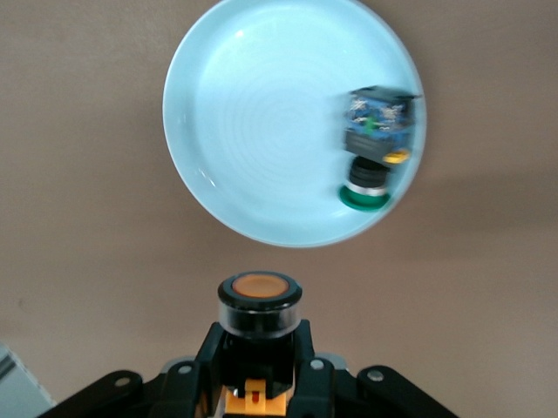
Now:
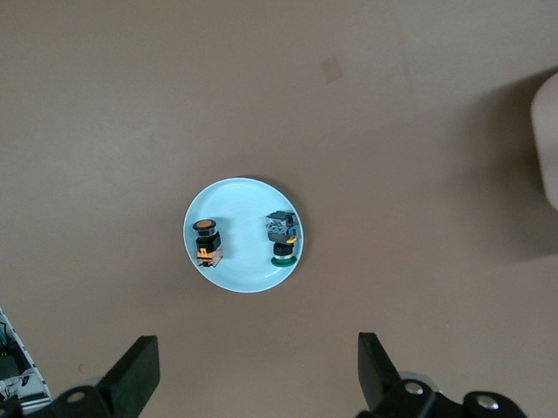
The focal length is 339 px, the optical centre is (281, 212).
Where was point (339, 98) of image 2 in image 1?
out of view
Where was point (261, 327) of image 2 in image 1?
hidden
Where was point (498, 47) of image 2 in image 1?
out of view
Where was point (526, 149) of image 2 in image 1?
out of view
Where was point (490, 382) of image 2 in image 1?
out of view
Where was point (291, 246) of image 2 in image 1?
[391, 169]
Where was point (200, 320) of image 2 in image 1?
[193, 272]
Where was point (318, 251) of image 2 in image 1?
[436, 187]
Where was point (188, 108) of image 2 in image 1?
out of view
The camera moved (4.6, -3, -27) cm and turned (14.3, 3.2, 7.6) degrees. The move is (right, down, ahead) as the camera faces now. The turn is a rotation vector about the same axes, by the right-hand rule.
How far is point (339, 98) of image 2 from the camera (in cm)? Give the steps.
In image 1: out of view, so can't triangulate
Depth ≈ 46.8 cm
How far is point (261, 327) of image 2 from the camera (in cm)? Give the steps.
In image 1: hidden, so can't triangulate
Depth ≈ 57.8 cm
